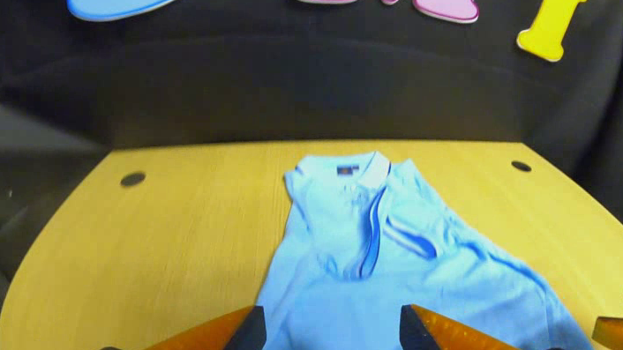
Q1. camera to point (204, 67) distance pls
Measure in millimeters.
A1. Around 430 millimeters.

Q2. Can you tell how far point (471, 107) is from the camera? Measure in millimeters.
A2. Around 546 millimeters.

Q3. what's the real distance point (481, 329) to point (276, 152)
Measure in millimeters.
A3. Around 473 millimeters.

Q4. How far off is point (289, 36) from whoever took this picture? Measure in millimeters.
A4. Around 406 millimeters.

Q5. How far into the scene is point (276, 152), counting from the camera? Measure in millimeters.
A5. Around 551 millimeters.

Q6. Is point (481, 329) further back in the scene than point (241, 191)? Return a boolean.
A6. False

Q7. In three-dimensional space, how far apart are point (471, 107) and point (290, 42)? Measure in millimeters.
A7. Around 414 millimeters.

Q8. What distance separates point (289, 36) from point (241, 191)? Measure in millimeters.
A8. Around 286 millimeters.

